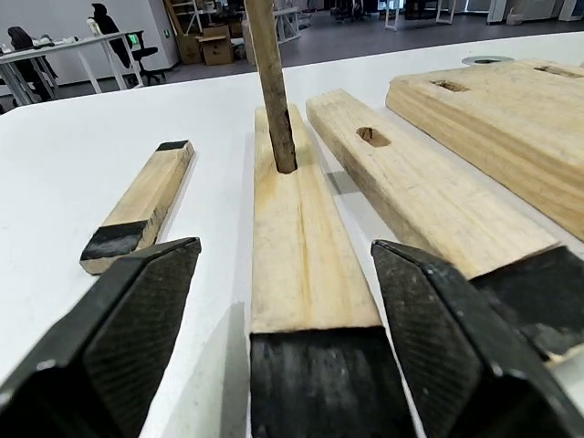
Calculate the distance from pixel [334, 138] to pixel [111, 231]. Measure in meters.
0.135 m

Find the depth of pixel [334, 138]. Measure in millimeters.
174 mm

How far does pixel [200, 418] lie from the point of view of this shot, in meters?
0.078 m

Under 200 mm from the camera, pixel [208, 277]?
Yes

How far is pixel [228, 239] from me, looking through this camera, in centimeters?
14.3 cm

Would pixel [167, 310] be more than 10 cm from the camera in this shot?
No

